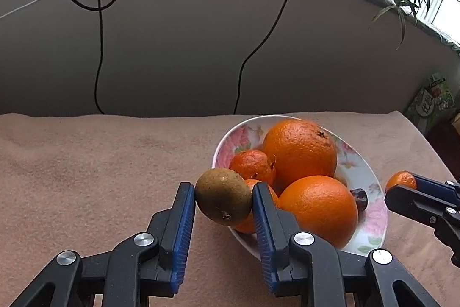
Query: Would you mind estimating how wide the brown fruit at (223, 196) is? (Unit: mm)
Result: 29 millimetres.
